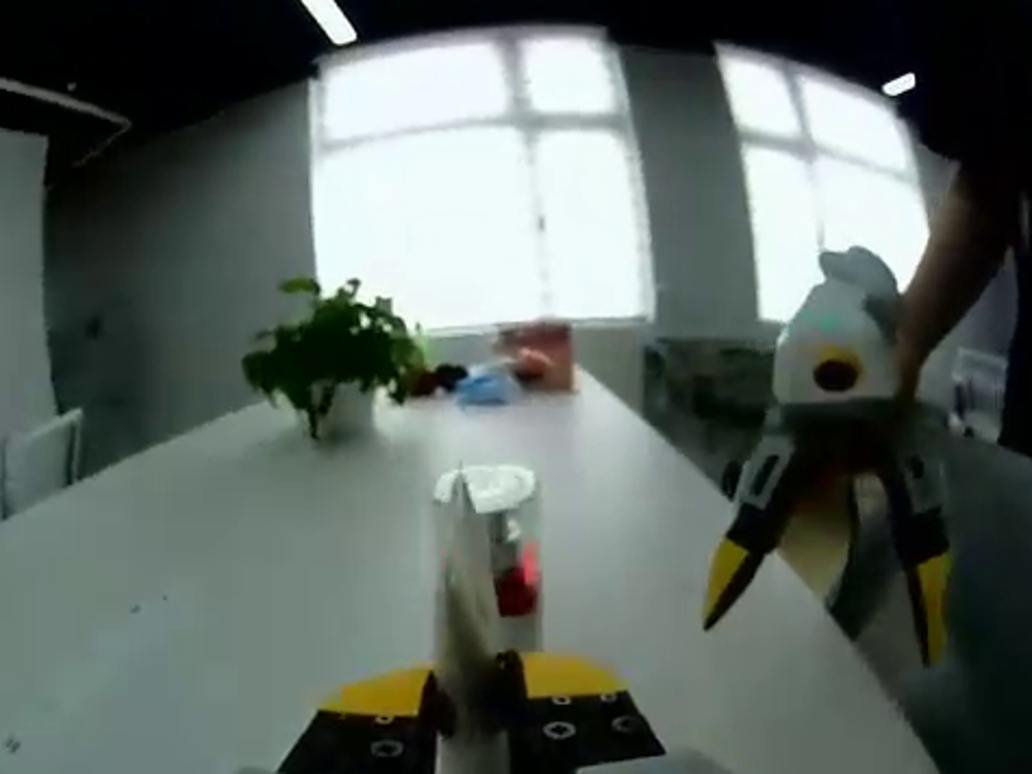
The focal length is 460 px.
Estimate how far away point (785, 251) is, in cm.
201.2
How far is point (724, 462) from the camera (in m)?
2.13
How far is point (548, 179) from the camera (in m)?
2.12
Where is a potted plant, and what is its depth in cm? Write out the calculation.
Position in the image: (350, 346)
Edges: (300, 412), (366, 302)
Apparent size = sqrt((366 - 300)^2 + (412 - 302)^2) = 128 px
Real size ≈ 26.3 cm
Distance = focal length * real size / apparent size = 460 * 26.3 / 128 = 94.5 cm
